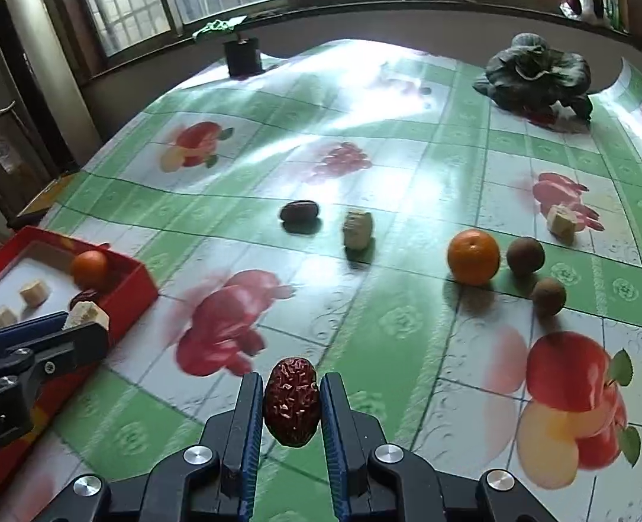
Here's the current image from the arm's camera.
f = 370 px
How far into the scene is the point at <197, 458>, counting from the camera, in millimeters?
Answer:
I'd estimate 70 millimeters.
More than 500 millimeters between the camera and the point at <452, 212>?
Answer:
no
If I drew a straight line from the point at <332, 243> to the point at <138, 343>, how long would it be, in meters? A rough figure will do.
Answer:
0.15 meters or so.
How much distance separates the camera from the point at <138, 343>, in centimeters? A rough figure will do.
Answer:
Its depth is about 22 centimeters.
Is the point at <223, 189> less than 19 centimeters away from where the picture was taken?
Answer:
no
